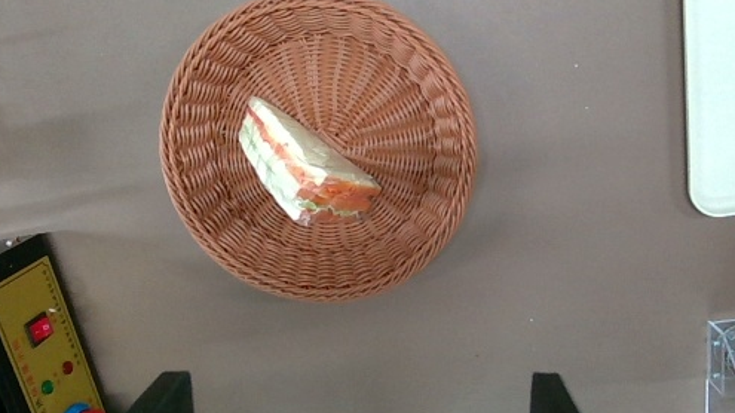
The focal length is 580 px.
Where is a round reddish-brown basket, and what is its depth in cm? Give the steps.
Position in the image: (398, 73)
Opposite edges: (159, 145), (475, 145)
Span in the image = 475 - 159 = 316 px
Actual span ≈ 29.2 cm
Depth = focal length * actual span / span in the image = 580 * 29.2 / 316 = 53.6 cm
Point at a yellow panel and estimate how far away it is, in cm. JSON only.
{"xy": [42, 340], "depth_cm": 57.2}
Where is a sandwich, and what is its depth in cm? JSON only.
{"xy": [303, 162], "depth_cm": 47.5}
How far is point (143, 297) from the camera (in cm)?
63.0
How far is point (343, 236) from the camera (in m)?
0.596
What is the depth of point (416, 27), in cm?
50.6
